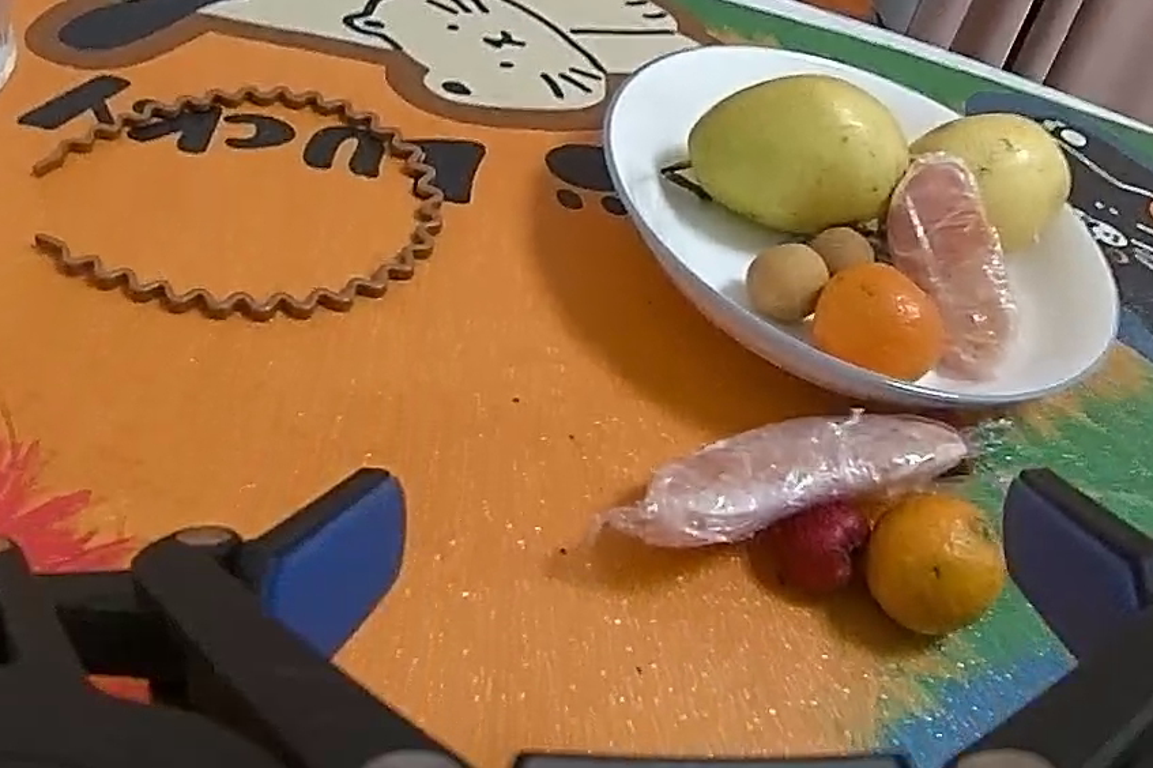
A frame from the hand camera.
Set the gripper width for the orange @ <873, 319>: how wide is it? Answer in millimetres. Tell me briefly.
About 44 mm across.
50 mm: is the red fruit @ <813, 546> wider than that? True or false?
False.
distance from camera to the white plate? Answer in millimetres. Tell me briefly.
Roughly 391 mm.
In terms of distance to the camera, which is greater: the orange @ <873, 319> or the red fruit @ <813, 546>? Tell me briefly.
The orange, by depth.
